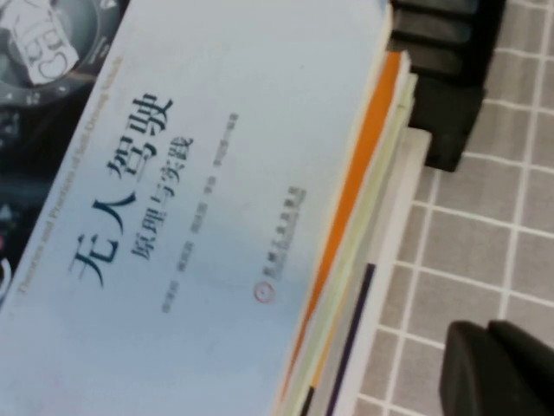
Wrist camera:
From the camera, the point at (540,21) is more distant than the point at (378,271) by 79 mm.
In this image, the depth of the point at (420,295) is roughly 301 mm.
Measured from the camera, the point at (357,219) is 198 mm away.
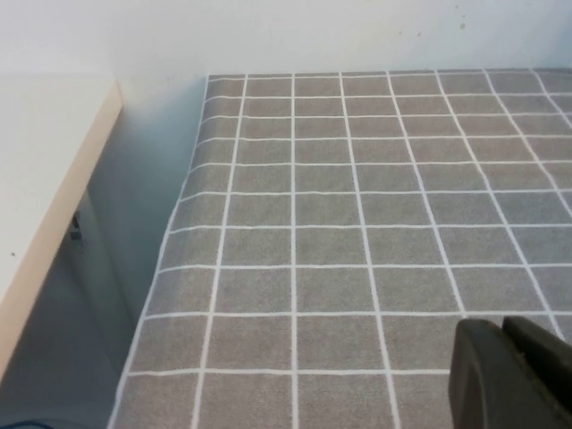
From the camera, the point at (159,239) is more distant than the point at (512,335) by 597 mm.
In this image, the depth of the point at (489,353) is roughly 93 mm.
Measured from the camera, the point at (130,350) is 298 mm away.
